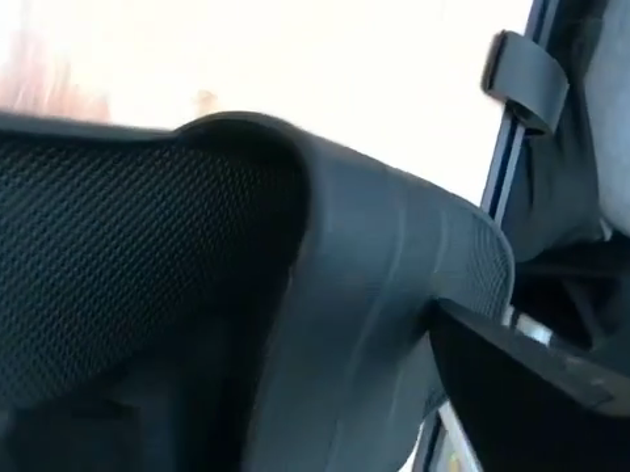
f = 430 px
From where the picture was taken, the spot at (353, 314) is about 0.092 metres away.
In this image, the depth of the spot at (416, 190) is roughly 0.102 metres.
The direct distance between the spot at (118, 182) and the spot at (523, 214) works out to 0.541 metres.
